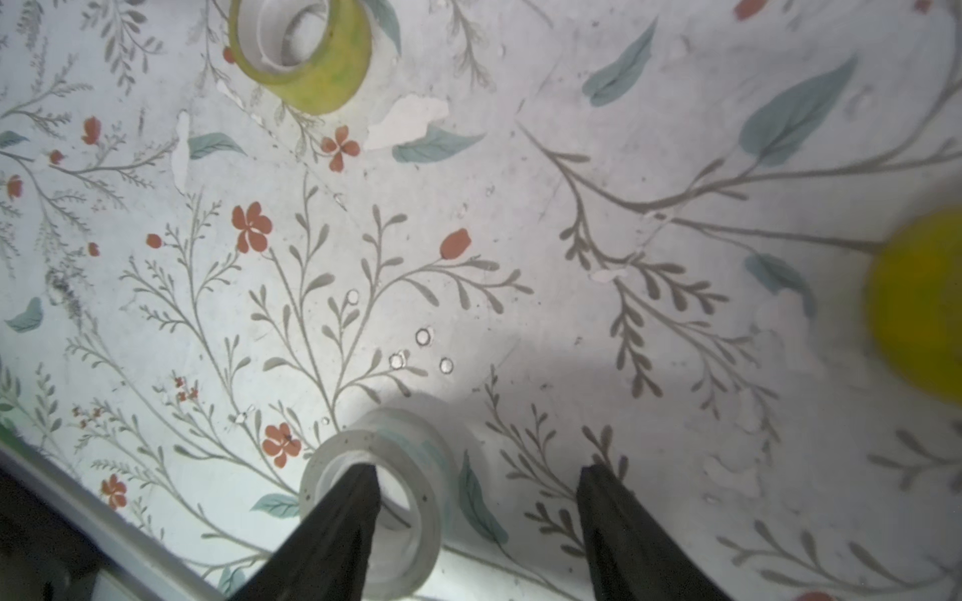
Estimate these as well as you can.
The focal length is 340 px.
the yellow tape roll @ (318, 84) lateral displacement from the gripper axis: left: 53 mm
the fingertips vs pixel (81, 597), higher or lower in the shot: higher
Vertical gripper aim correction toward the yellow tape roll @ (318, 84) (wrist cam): up
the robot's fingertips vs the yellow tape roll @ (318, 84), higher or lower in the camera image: lower
